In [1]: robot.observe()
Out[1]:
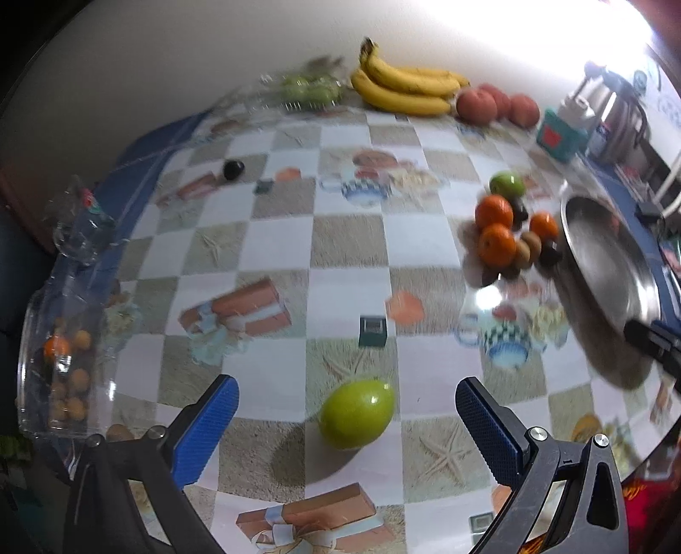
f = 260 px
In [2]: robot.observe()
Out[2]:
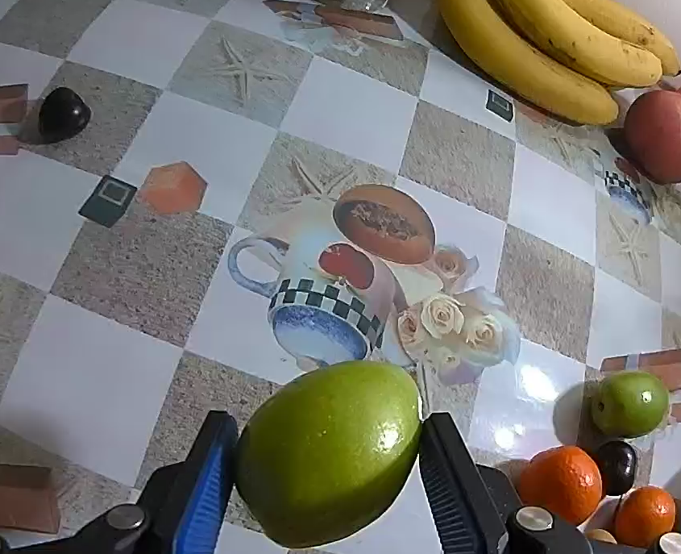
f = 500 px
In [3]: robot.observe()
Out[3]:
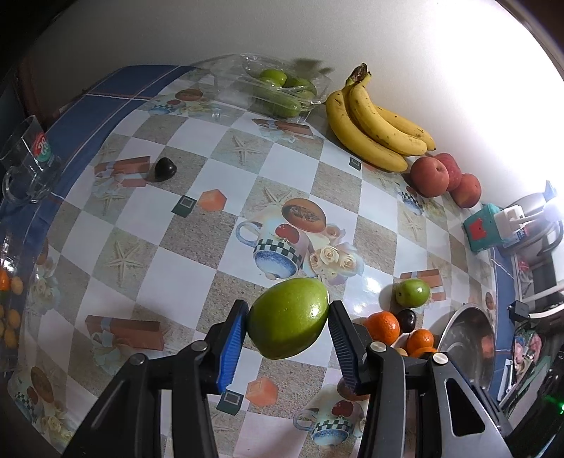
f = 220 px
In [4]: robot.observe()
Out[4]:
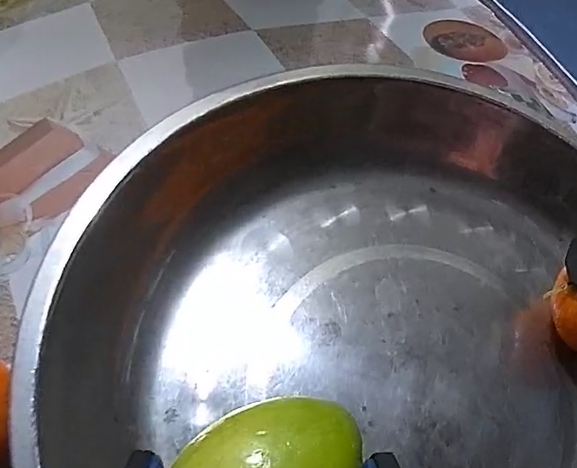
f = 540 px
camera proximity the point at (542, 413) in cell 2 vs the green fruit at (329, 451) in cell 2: the green fruit at (329, 451) in cell 2
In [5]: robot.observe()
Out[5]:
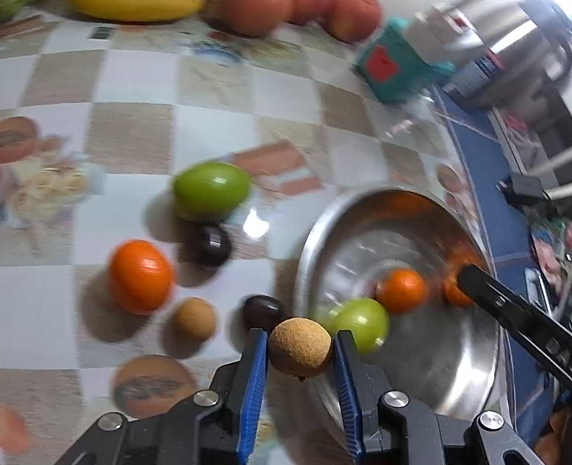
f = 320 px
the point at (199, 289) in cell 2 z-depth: 8.2 inches
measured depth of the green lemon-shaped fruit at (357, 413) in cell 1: 5.1 inches
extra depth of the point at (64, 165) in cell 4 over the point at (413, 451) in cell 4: 1.7 inches
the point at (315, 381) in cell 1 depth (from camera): 6.8 inches
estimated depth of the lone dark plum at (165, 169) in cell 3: 8.1 inches
